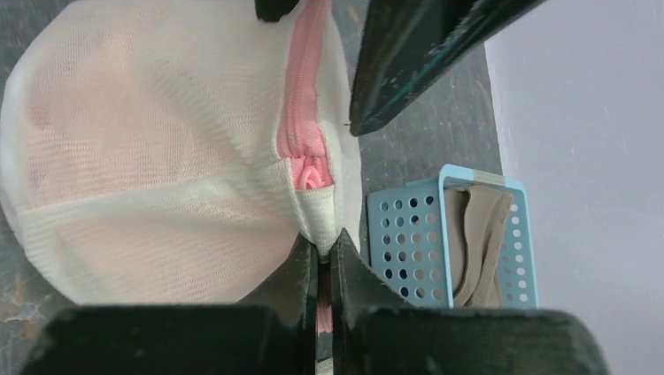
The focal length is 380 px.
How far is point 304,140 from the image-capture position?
0.118 meters

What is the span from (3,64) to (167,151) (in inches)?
4.18

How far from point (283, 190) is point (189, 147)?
4.7 centimetres

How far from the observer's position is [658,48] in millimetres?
536

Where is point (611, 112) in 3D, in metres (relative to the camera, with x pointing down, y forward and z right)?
(-0.112, 0.571, 0.418)

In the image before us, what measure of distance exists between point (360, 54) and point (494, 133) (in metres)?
0.599

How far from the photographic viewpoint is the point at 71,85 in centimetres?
15.9

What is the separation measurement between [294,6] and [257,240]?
9.6 cm

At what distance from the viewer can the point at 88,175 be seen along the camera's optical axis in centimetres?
14.8

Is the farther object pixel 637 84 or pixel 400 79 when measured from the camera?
pixel 637 84

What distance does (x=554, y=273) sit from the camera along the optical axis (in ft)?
2.038

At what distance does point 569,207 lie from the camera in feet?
1.989

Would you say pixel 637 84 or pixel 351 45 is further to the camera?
pixel 637 84

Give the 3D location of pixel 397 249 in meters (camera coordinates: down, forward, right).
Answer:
(0.054, 0.328, 0.056)

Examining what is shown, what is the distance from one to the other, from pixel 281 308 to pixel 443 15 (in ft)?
0.253

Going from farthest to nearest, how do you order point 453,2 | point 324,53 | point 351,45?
point 351,45
point 324,53
point 453,2

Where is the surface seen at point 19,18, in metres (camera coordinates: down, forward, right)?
(-0.083, 0.185, -0.152)

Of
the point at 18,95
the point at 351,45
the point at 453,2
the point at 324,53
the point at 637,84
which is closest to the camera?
the point at 453,2

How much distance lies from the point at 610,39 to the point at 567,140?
157mm

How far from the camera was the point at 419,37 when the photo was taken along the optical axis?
0.094m

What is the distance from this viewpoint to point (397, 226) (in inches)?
12.98

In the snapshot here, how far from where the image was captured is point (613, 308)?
1.868ft

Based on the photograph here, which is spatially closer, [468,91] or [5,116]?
[5,116]
